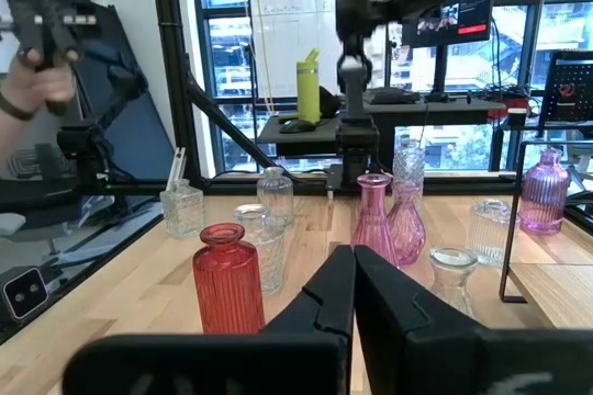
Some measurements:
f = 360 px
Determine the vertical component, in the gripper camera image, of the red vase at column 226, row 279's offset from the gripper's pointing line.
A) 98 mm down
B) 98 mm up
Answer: A
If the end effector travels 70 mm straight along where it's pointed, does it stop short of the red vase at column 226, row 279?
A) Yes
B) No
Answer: A
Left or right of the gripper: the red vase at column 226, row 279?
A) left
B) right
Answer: A
